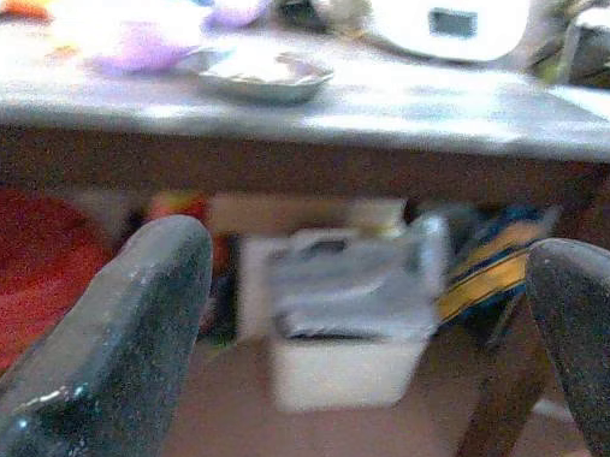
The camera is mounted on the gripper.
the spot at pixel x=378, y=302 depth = 95 cm
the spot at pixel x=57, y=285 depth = 64 cm
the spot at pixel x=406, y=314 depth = 93 cm
